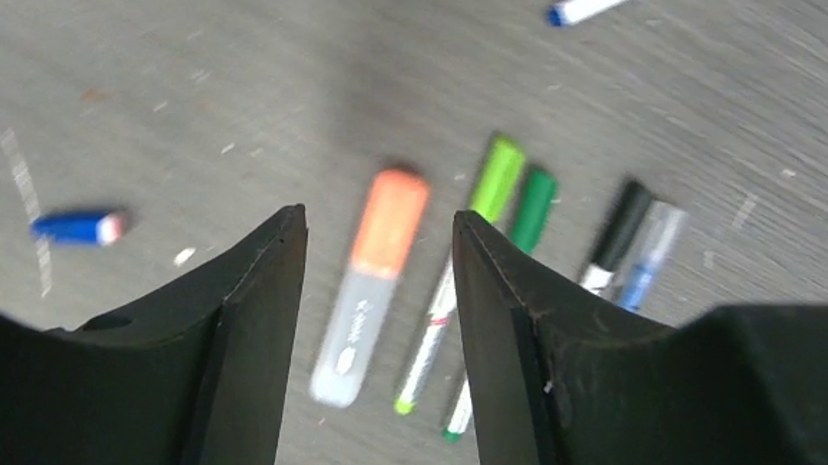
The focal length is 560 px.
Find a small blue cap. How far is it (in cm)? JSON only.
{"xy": [76, 226], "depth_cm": 24.9}
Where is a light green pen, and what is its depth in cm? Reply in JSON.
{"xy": [499, 178], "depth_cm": 24.1}
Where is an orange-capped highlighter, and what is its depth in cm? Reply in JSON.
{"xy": [370, 282], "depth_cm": 24.7}
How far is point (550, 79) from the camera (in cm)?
24.1
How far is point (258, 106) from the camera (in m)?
0.247
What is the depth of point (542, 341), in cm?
6.6
